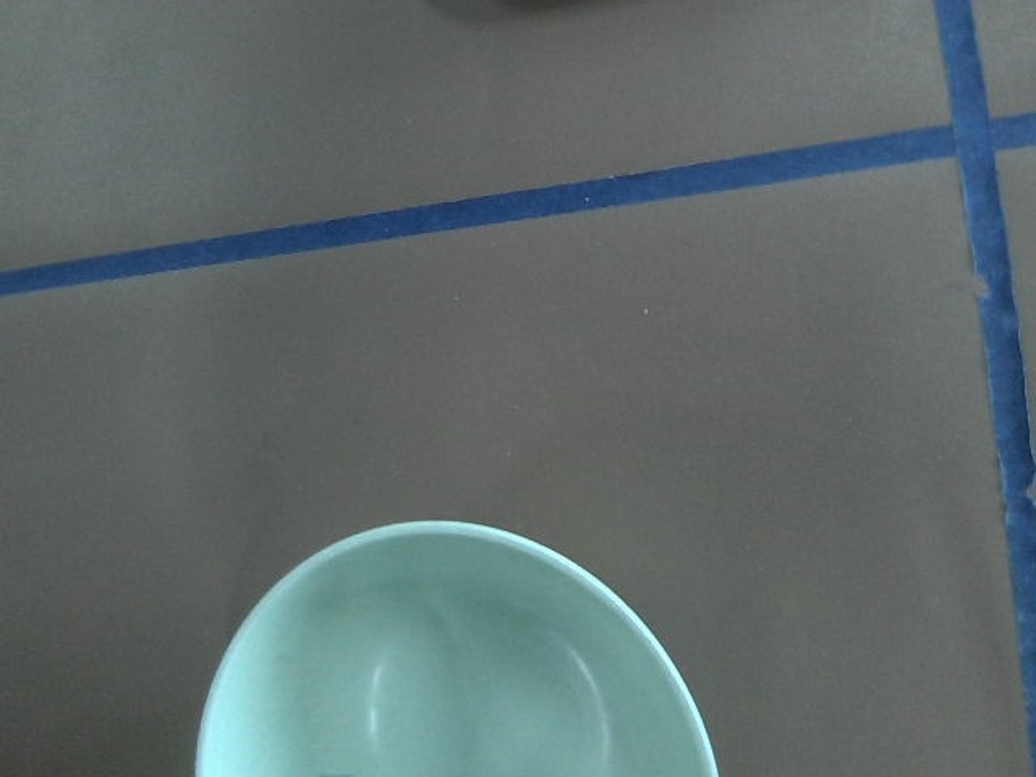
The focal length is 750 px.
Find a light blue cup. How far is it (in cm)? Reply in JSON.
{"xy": [433, 648], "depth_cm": 23.3}
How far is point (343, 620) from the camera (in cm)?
22.5
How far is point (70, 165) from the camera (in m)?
0.296
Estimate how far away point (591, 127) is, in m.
0.247
